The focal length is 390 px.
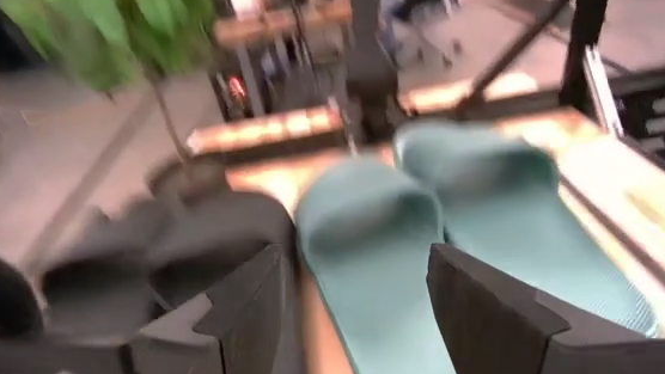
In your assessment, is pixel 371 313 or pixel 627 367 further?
pixel 371 313

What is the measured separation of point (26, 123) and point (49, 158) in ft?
3.91

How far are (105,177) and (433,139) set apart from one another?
2971mm

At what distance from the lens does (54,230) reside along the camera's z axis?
229.1 centimetres

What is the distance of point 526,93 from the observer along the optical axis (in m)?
0.80

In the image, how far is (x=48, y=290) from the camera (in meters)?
0.27

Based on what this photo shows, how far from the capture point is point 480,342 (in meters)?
0.08

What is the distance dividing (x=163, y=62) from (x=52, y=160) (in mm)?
3444

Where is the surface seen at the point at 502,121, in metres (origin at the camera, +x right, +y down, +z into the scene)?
(0.333, -0.128, 0.767)

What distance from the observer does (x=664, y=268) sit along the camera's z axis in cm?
43.7

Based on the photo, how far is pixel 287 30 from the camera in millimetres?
1933

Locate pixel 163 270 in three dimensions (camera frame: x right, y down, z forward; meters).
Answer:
(-0.123, 0.061, 0.276)

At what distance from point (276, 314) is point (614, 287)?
0.723 feet

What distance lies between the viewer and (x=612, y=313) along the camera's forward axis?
210mm

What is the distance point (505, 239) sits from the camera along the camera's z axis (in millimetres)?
268

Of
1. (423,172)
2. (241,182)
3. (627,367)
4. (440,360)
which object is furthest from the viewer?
(241,182)

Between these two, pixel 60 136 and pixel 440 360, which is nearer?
pixel 440 360

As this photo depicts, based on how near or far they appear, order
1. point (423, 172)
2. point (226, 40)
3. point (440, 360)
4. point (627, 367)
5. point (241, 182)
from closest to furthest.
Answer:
point (627, 367) < point (440, 360) < point (423, 172) < point (241, 182) < point (226, 40)

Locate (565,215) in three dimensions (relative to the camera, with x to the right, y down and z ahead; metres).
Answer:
(0.164, 0.020, 0.274)

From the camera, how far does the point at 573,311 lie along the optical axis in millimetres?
68

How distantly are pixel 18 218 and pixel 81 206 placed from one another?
16.71 inches

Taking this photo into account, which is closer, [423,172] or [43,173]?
[423,172]

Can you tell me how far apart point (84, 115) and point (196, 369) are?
4731 mm
